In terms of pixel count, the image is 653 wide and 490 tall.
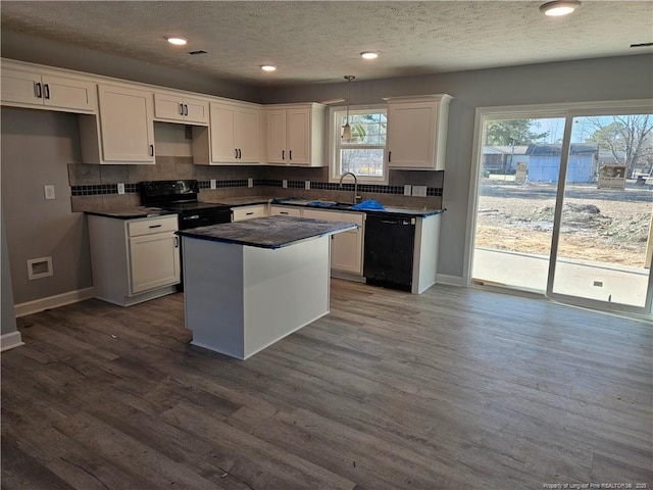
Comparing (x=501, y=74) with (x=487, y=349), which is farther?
(x=501, y=74)

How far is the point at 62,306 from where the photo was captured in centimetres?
414

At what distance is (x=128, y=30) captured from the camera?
3412 mm

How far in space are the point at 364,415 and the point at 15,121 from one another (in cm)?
373

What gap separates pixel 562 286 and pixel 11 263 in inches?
211

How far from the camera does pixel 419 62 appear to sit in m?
4.38

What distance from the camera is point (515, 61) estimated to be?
14.0 ft

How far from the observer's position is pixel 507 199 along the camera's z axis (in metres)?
4.79

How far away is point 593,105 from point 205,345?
4.20 metres

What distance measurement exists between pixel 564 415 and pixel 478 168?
300 cm

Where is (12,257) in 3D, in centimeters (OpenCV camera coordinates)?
(-279, 11, 380)

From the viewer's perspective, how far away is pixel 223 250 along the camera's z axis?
309 cm

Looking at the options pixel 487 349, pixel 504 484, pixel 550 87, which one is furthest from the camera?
pixel 550 87

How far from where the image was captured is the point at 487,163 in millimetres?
4840

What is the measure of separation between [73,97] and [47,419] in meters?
2.74

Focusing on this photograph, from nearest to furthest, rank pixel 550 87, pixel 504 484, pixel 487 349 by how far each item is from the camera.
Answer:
pixel 504 484, pixel 487 349, pixel 550 87

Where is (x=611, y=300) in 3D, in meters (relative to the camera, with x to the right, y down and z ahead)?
(2.87, 0.56, 4.31)

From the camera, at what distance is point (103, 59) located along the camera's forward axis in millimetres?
4266

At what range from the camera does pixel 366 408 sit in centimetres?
255

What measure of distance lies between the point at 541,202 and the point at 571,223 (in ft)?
1.19

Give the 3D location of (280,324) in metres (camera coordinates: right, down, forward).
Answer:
(-0.38, 0.65, 3.49)

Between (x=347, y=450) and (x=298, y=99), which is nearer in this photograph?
(x=347, y=450)
